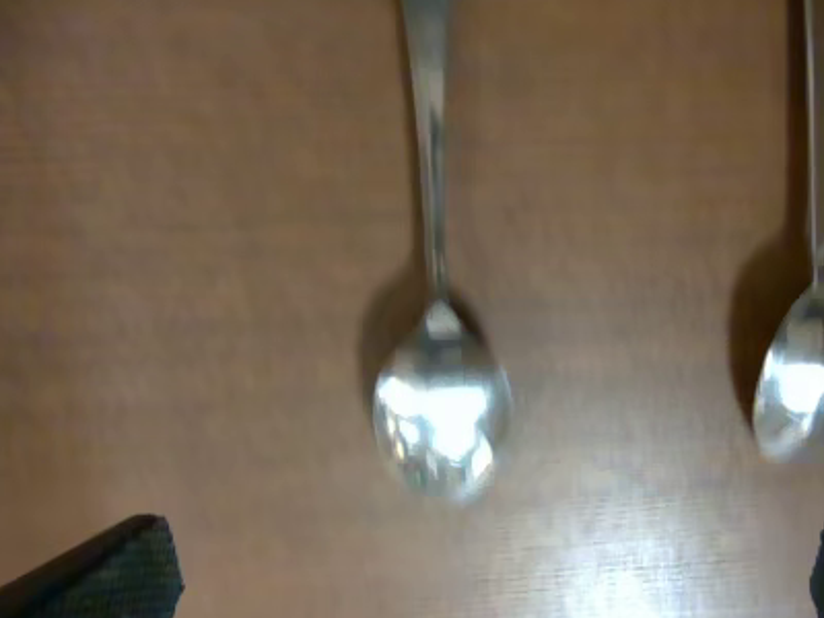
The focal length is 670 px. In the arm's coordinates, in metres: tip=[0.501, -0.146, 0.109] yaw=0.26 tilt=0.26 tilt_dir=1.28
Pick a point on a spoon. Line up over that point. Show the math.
Spoon: pixel (441, 398)
Where the gripper would land: (439, 346)
Offset right in the image ≈ 0.001 m
Offset up in the image ≈ -0.017 m
Image right, in the arm's axes = (cos(yaw), sin(yaw)) = (cos(0.26), sin(0.26)) = (0.966, 0.257)
Image up, in the arm's axes = (-sin(yaw), cos(yaw)) = (-0.257, 0.966)
Move = offset right × image right + offset up × image up = 0.001 × (0.966, 0.257) + (-0.017) × (-0.257, 0.966) = (0.005, -0.016) m
Goal = tip + move = (0.501, -0.146) + (0.005, -0.016) = (0.506, -0.162) m
Length of the move = √(0.005² + (-0.016)²) = 0.017 m
Lined up to begin with (within 0.02 m)? 0.017 < 0.02, so yes
